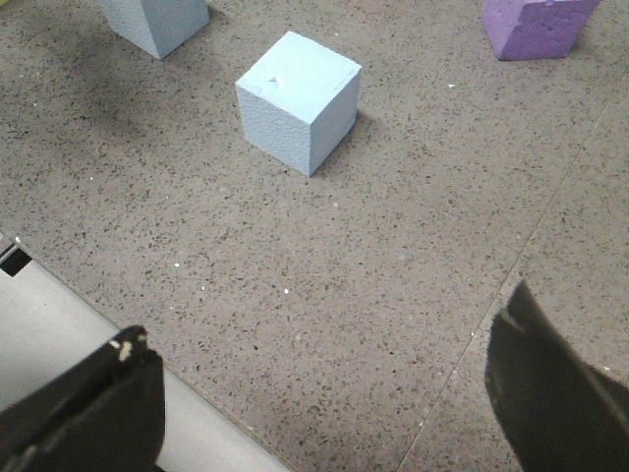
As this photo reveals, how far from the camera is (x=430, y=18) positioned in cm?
43.3

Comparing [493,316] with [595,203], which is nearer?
[493,316]

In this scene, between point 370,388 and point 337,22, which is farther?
point 337,22

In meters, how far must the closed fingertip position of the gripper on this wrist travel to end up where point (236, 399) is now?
0.18

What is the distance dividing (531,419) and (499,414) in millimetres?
15

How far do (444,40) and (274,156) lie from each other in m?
0.19

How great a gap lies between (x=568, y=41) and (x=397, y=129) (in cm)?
16.4

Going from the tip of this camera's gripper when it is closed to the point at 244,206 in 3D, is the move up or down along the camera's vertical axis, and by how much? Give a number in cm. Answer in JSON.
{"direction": "up", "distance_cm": 4.4}

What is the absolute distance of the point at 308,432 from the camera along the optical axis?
269 mm

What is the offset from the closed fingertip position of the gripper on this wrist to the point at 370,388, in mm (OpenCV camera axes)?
(31, 63, 164)

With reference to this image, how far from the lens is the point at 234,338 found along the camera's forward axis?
0.29 meters

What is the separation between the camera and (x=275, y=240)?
0.33 meters

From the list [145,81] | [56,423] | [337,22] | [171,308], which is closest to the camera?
[56,423]

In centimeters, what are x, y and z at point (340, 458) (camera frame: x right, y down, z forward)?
(1.6, 12.6, 26.3)

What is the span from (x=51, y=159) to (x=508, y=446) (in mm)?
350

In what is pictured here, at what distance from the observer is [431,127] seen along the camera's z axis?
14.72 inches

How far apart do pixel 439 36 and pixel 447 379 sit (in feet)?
0.95

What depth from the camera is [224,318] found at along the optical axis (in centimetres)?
29.8

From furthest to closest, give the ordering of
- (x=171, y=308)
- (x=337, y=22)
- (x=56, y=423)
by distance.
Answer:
1. (x=337, y=22)
2. (x=171, y=308)
3. (x=56, y=423)

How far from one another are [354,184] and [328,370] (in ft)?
0.43

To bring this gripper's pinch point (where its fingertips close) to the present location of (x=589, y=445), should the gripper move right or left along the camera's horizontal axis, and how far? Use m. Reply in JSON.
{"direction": "right", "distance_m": 0.040}

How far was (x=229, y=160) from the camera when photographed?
35.5cm

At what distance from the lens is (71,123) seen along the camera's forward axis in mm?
368

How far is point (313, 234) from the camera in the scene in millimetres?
328

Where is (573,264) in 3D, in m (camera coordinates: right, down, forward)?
(0.173, 0.026, 0.321)

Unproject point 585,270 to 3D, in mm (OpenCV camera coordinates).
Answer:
(179, 30, 319)
